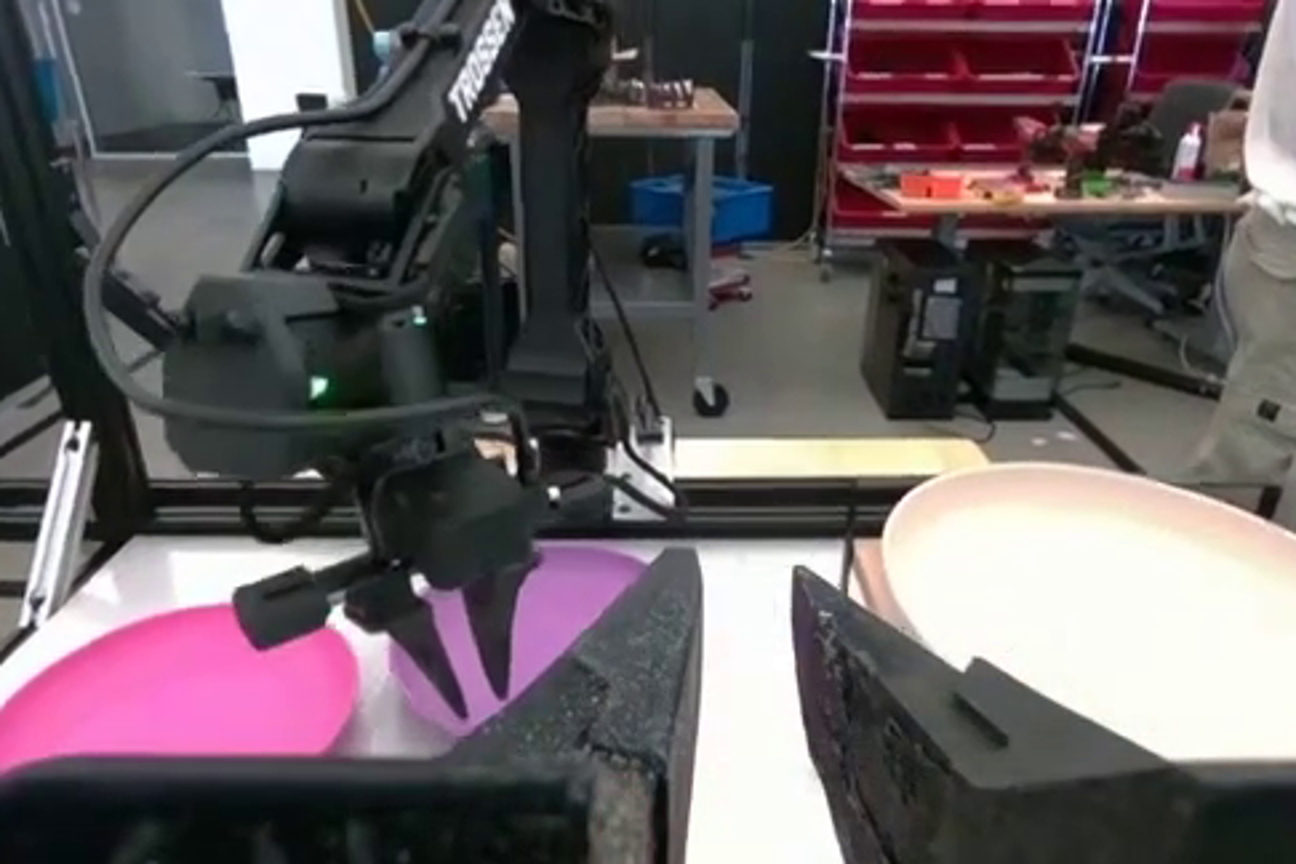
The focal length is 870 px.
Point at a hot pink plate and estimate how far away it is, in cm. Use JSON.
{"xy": [169, 692], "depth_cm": 51.5}
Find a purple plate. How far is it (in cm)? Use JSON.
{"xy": [582, 574], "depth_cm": 62.3}
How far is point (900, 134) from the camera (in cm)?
390.3
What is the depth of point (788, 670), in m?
0.549
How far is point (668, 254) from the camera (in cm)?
345.5
